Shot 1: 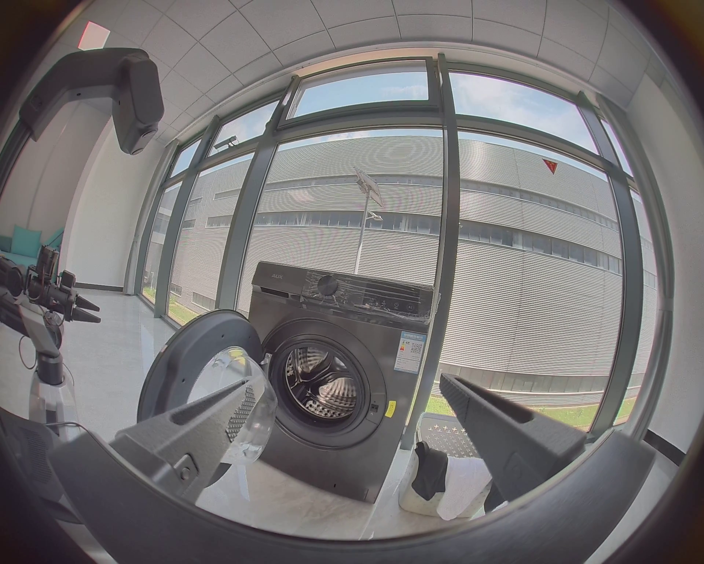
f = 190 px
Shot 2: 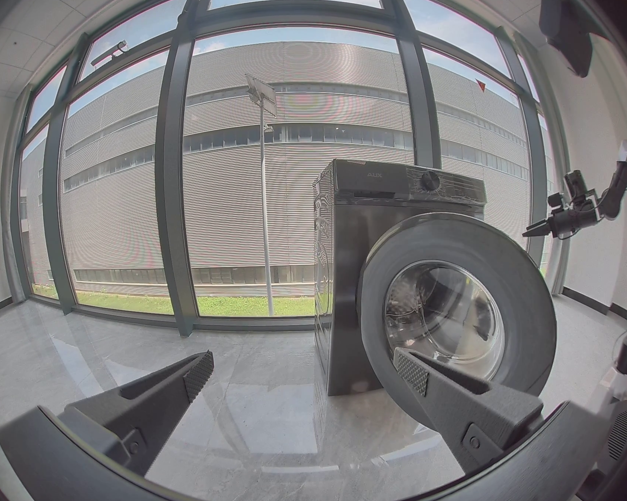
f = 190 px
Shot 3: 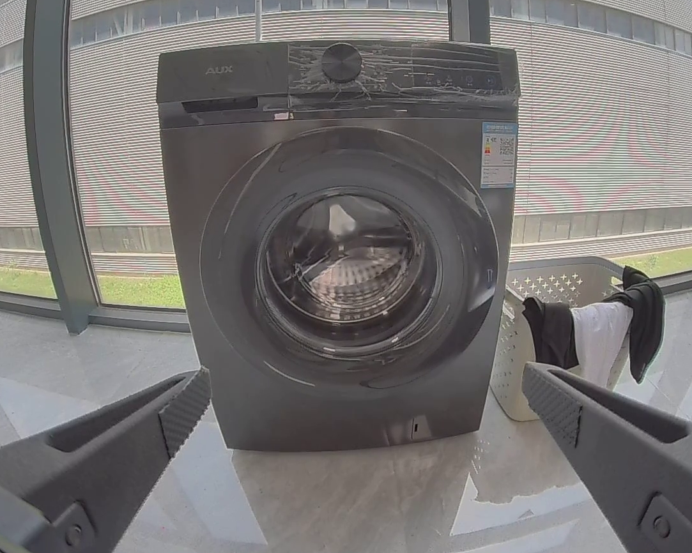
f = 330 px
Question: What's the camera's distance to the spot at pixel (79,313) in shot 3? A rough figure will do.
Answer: 1.20 meters from the camera.

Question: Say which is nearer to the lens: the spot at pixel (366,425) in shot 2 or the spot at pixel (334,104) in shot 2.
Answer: The spot at pixel (366,425) in shot 2 is the nearer one.

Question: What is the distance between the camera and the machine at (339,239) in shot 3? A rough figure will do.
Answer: It's 0.59 meters away.

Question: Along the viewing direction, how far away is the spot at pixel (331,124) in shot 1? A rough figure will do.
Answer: Estimated at 1.28 meters.

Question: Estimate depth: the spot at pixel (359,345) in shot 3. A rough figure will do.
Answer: The depth is 0.66 meters.

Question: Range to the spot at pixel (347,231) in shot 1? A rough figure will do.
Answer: Estimated at 1.22 meters.

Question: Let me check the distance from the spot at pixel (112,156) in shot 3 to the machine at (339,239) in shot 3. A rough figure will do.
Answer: Looks like 1.07 meters.

